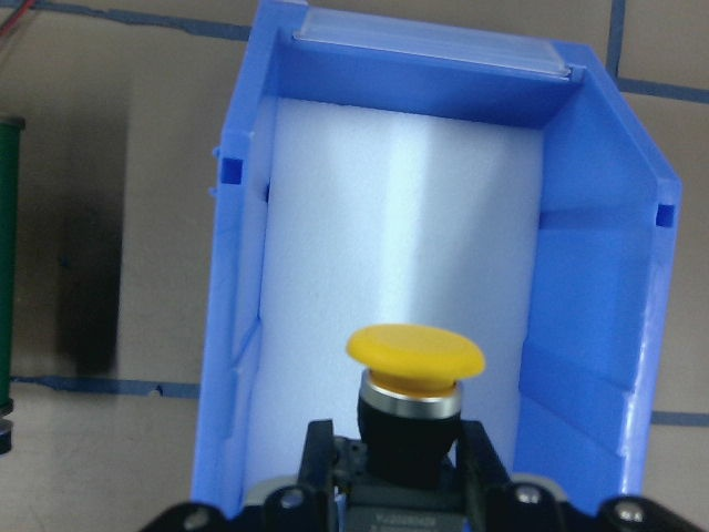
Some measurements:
[request] open gripper how much for the yellow button at (417, 360)?
[reply] approx. 4.0 cm
